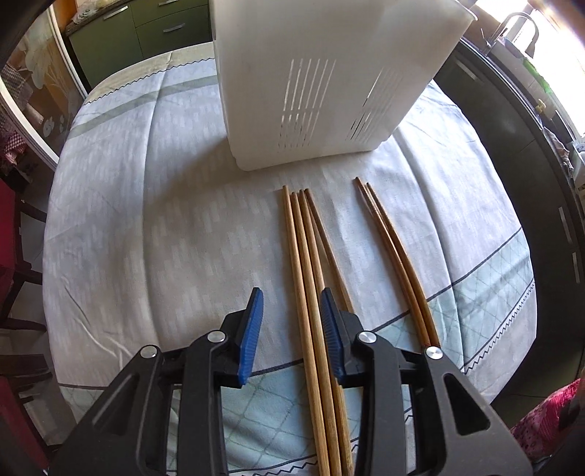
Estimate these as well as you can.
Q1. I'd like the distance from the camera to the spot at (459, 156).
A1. 21.6 cm.

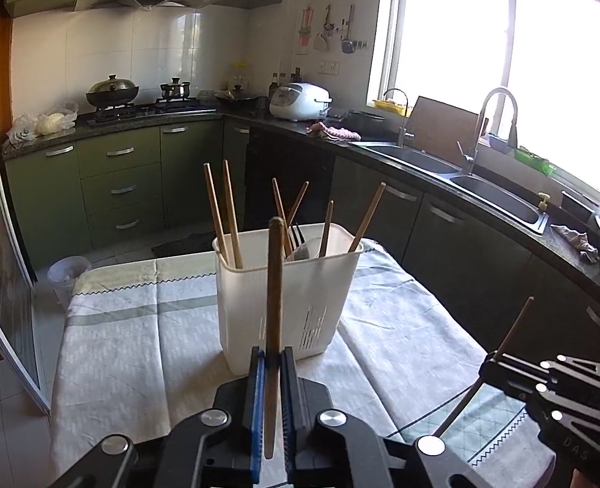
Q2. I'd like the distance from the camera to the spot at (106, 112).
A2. 148.1 cm.

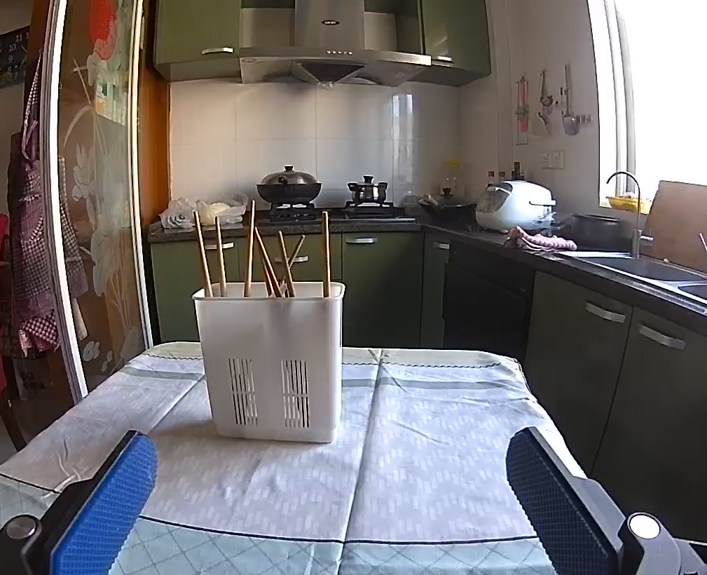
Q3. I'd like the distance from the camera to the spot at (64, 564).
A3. 5.5 cm.

